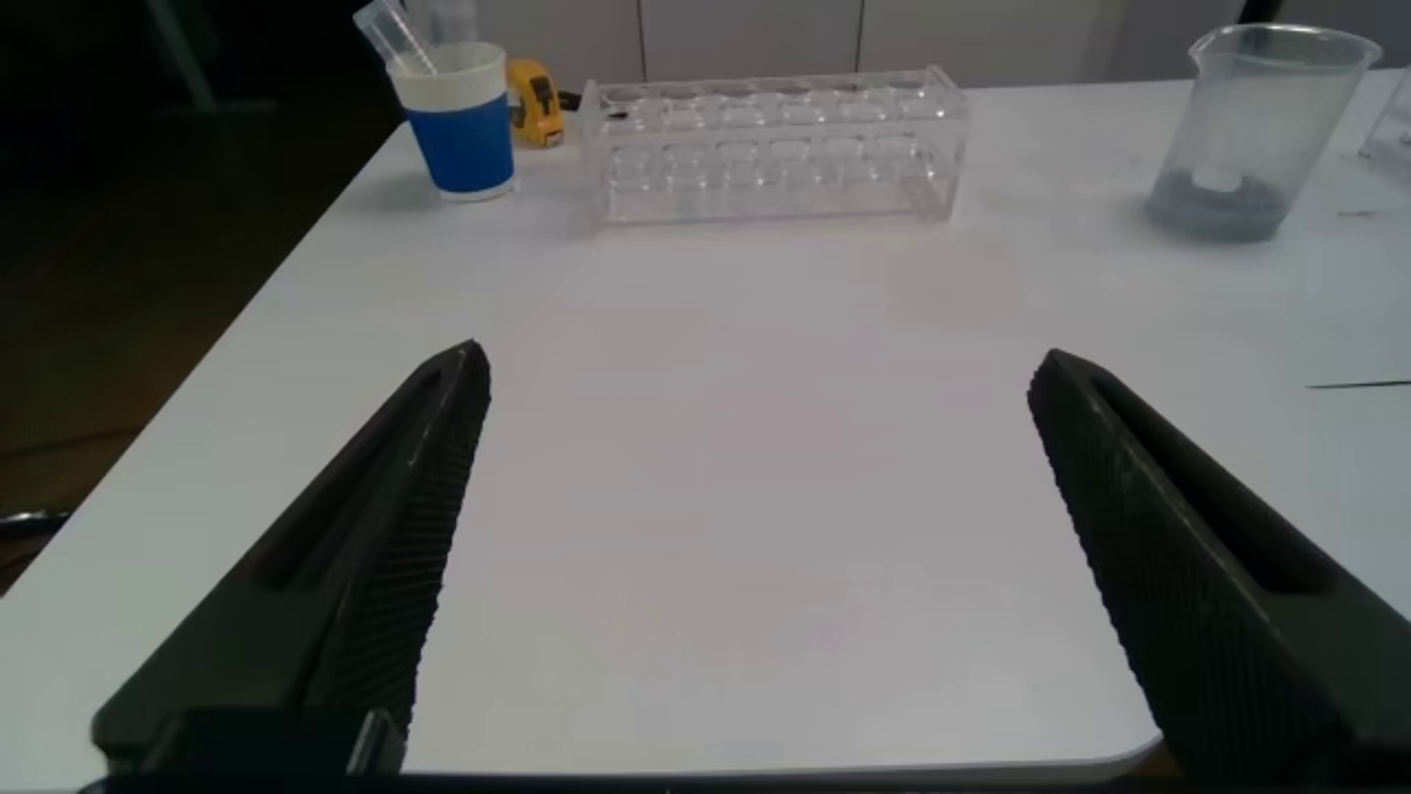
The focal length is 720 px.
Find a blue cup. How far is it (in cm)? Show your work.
Position in the image: (453, 100)
Edge pixels: (446, 46), (458, 198)
Size in the image = sqrt((458 - 446)^2 + (198 - 46)^2) = 152 px
Physical size: about 10.0 cm
Distance = focal length * physical size / size in the image = 720 * 10.0 / 152 = 47.4 cm
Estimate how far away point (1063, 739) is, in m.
0.22
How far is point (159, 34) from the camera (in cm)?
275.1
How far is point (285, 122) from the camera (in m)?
2.71
